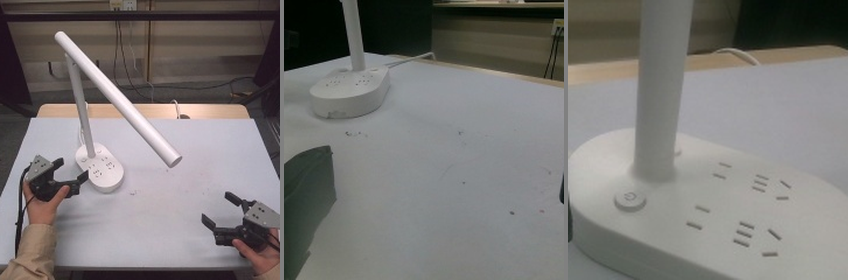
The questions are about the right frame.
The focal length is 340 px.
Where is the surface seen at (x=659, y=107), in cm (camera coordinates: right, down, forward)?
(-2.4, -1.6, 16.5)

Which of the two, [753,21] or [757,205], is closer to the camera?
[757,205]

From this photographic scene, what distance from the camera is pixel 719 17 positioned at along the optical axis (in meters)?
1.639

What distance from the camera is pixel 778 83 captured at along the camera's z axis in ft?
1.386

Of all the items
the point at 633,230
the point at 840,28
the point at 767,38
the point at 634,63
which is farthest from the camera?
the point at 767,38

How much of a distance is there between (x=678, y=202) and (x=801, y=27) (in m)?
1.256

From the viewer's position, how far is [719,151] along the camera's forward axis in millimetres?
225

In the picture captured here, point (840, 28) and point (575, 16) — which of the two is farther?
point (575, 16)

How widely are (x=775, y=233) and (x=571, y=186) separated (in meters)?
0.108

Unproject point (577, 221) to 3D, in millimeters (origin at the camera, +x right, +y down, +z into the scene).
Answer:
(-65, 41, 165)

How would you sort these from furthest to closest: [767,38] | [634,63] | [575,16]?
[767,38] → [575,16] → [634,63]

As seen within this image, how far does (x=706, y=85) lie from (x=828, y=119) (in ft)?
0.445

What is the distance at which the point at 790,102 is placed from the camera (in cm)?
38.1

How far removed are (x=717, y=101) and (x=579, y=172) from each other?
19.8cm

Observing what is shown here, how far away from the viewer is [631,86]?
353 mm

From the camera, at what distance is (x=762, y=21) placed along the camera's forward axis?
1487 millimetres

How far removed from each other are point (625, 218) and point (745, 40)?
155.5 cm

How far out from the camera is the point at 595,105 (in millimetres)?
311

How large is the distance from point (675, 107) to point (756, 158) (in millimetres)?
79

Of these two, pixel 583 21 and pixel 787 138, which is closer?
pixel 787 138

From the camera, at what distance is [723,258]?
0.500 ft

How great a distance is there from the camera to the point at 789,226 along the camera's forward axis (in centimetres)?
17.7

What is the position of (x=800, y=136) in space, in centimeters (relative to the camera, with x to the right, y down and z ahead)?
(8.5, -0.3, 32.0)
